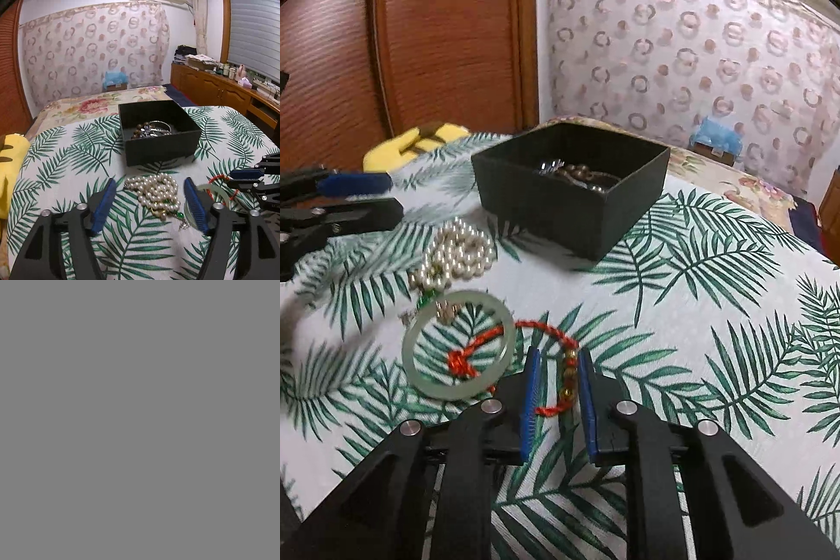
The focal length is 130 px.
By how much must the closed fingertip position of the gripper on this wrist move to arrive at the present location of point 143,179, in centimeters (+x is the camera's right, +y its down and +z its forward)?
(-0.4, 1.7, 5.9)

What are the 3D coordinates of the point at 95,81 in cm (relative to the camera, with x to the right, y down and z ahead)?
(-68.5, -89.9, 181.5)

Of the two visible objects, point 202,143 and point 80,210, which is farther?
point 202,143

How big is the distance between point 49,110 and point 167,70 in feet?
6.306

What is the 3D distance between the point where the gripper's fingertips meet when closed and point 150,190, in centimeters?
5.3

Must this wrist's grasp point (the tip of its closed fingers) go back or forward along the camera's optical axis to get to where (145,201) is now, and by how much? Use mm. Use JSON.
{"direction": "forward", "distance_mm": 36}

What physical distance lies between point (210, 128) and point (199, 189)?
0.185 meters

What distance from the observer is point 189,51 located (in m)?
1.671

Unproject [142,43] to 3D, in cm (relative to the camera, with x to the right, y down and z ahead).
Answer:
(1.5, -148.2, 164.8)

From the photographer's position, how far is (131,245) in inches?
4.72

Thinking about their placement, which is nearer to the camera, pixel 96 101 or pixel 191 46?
pixel 96 101

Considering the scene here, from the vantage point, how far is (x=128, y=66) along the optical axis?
1841mm

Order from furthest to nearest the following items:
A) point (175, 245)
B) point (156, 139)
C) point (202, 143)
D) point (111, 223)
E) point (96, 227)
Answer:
point (202, 143) → point (156, 139) → point (111, 223) → point (175, 245) → point (96, 227)

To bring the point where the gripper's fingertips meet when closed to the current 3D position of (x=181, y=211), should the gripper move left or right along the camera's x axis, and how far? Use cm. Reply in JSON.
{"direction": "right", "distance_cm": 4.5}

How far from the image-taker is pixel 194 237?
12.1 centimetres

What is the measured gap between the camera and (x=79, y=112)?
3.289 feet

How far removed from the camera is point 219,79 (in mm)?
1203

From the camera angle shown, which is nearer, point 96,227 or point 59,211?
point 96,227

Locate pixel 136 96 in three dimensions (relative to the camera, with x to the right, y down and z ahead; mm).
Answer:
(-41, -405, 1207)

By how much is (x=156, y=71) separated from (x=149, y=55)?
0.315m

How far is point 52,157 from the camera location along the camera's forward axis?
236mm

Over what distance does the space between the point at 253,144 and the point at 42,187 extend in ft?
1.586

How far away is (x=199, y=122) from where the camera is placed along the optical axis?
323 mm

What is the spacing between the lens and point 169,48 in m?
1.799

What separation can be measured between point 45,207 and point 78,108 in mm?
1071

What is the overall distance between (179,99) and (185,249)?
1205 millimetres

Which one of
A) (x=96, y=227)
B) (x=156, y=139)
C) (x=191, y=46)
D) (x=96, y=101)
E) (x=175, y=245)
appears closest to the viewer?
(x=96, y=227)
